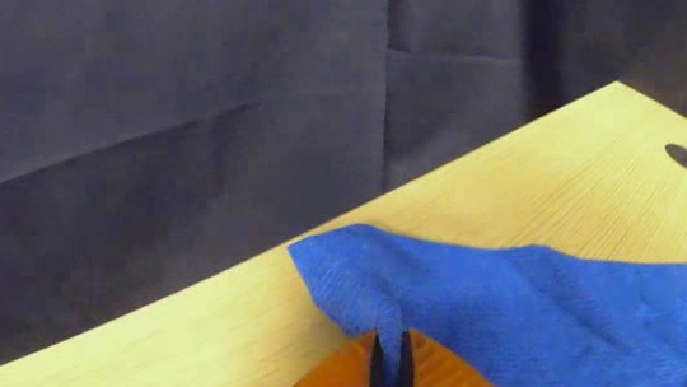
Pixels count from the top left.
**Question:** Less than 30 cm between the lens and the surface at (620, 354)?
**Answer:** Yes.

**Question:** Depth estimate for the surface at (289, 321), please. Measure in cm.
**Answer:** 17.7 cm.

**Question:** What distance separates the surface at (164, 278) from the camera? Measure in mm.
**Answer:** 616 mm.

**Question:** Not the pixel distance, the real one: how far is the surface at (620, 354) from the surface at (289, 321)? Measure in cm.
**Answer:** 16.3 cm.

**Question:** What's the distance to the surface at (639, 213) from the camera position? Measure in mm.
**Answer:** 239 mm.

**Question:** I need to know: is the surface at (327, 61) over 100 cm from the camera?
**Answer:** No.

